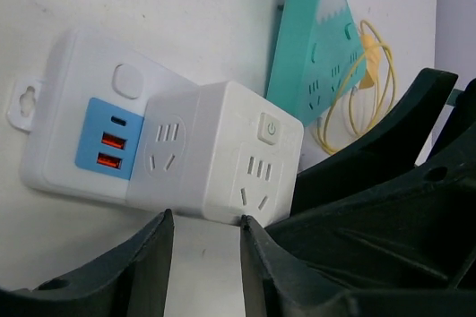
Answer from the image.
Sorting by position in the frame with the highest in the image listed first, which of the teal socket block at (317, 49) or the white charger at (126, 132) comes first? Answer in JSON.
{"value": "the teal socket block"}

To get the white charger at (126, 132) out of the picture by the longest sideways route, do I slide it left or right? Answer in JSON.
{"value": "right"}

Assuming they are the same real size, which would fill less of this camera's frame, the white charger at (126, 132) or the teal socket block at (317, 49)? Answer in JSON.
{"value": "the teal socket block"}

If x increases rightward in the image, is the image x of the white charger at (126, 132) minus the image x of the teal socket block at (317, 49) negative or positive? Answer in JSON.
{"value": "negative"}

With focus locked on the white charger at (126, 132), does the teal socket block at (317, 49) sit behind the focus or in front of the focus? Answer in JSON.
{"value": "behind the focus"}

